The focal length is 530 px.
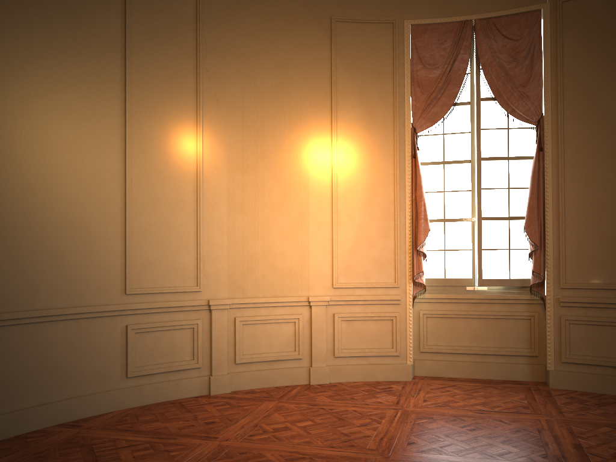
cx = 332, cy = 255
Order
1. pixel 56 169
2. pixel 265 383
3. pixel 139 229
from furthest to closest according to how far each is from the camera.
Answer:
1. pixel 265 383
2. pixel 139 229
3. pixel 56 169

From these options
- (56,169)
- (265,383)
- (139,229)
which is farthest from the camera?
(265,383)

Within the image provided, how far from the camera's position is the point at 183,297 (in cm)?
491

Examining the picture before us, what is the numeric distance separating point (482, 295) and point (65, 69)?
171 inches

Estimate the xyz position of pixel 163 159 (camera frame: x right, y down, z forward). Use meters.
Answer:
(-1.52, -0.87, 4.82)

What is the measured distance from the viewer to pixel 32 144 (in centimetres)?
399

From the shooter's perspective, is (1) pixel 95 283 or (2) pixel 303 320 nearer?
(1) pixel 95 283

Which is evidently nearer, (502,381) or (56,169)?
(56,169)

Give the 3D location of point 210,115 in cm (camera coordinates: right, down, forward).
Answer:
(-117, -134, 508)

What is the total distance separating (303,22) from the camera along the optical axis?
5.48 metres

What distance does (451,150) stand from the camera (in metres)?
5.73

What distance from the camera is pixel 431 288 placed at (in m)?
5.75

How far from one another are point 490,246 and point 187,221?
120 inches

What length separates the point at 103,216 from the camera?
443 centimetres

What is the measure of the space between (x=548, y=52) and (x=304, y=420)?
164 inches

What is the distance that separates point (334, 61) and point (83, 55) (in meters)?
2.40

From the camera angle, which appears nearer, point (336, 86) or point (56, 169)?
point (56, 169)

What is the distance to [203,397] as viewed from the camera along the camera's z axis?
4877 mm

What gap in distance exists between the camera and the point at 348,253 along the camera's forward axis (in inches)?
218

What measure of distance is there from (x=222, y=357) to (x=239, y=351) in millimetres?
173

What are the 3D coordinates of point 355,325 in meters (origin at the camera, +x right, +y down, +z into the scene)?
(0.24, 0.72, 5.54)

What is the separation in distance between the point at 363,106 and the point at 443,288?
82.6 inches

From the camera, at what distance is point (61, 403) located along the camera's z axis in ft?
13.5
